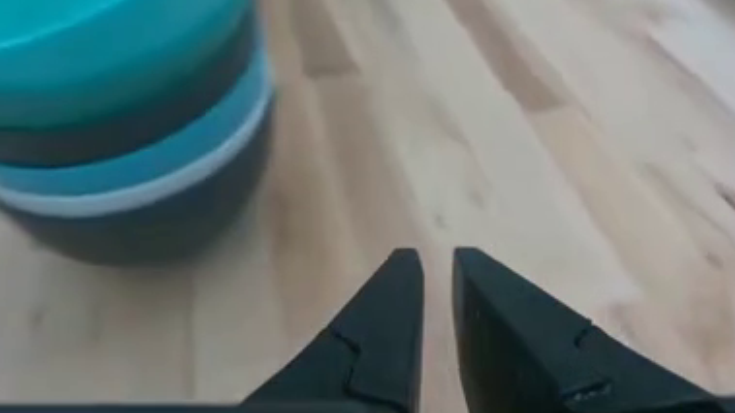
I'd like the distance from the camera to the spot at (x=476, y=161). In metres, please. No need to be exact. 0.38 m
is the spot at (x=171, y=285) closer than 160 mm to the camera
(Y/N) N
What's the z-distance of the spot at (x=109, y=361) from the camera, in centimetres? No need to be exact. 30 cm
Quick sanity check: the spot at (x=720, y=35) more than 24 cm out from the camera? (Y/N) Y
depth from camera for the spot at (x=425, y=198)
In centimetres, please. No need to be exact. 37 cm
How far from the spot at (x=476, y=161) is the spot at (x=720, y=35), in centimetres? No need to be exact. 24 cm
